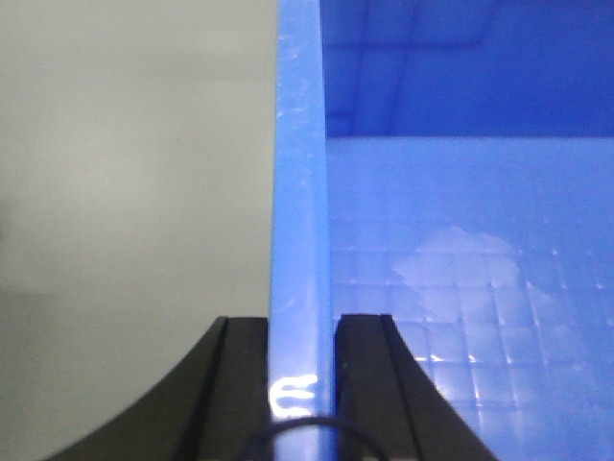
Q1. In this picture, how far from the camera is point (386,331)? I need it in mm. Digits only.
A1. 106

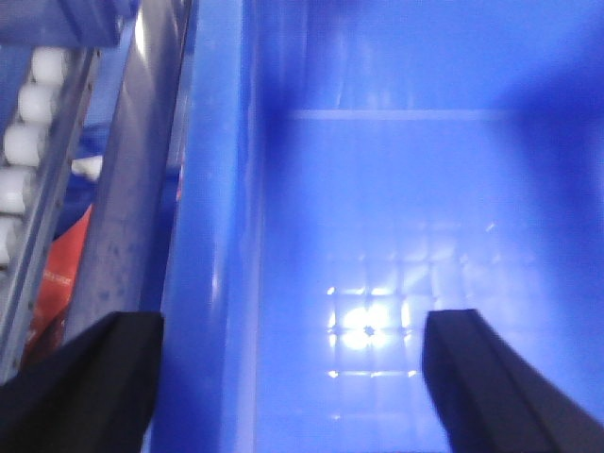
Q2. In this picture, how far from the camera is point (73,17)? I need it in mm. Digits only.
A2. 341

